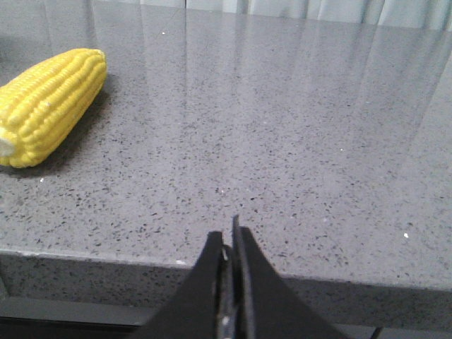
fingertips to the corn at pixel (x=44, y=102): 17.8 cm
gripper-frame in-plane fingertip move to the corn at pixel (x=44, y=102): 12.0 cm left, 2.7 cm up
